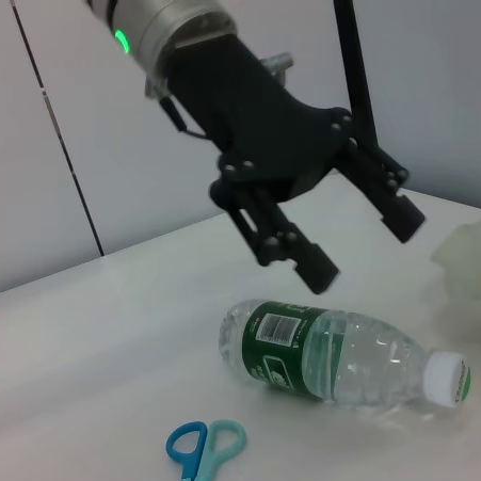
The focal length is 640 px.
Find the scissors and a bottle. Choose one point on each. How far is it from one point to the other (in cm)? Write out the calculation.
Scissors: pixel (201, 464), depth ≈ 40.6 cm
Bottle: pixel (343, 357), depth ≈ 40.8 cm
Offset across the image ≈ 11.2 cm
Depth offset = 40.8 - 40.6 = 0.2 cm
Straight-line distance = √(offset across the image² + depth offset²) = √(11.2² + 0.2²) = 11.2 cm
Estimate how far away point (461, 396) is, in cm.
38.4
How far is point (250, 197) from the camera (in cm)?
34.1
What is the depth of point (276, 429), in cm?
43.0
